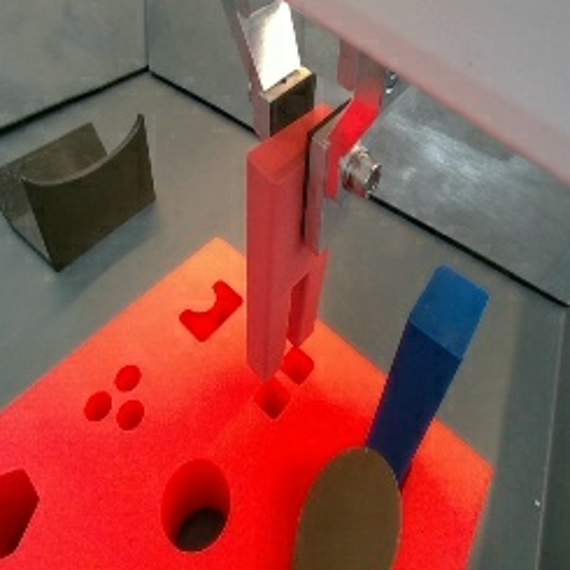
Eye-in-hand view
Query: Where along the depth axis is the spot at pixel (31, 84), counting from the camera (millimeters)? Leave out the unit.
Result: 479
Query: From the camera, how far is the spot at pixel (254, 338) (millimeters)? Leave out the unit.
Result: 170
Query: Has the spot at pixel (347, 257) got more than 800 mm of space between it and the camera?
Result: No.
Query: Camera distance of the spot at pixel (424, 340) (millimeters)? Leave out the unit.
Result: 128
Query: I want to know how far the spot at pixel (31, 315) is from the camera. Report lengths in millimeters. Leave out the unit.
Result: 306
